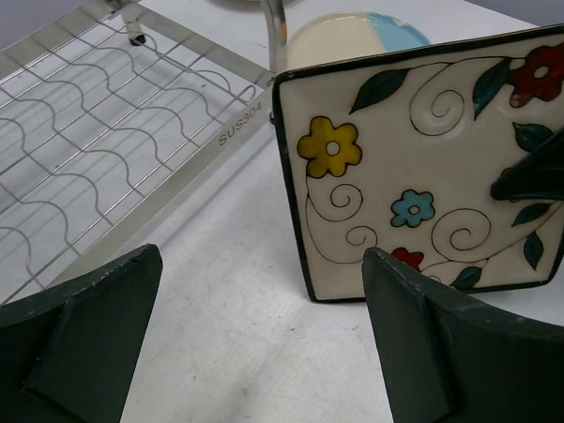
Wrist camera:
I'd like the distance from the camera to the spot at pixel (x=289, y=340). Report lengths in centimetres. Answer: 33.0 centimetres
What's the distance from my viewpoint to the spot at pixel (x=482, y=239)? Report lengths in centimetres. Answer: 30.4 centimetres
What distance is the spot at pixel (x=226, y=293) from the camera at? Report lengths in centimetres. Answer: 35.1 centimetres
Find the depth of the spot at pixel (x=36, y=87). Report lengths in centimetres. Answer: 48.3 centimetres
What's the camera's distance to the spot at pixel (x=35, y=200)? Report lengths in centimetres. Answer: 39.7 centimetres
Give the depth of the spot at pixel (x=552, y=42) relative to the camera. Report lengths in centimetres. Answer: 22.6 centimetres
how far away is the spot at pixel (x=455, y=144) from the camera in this shot
Report lengths in centimetres. Answer: 26.4 centimetres
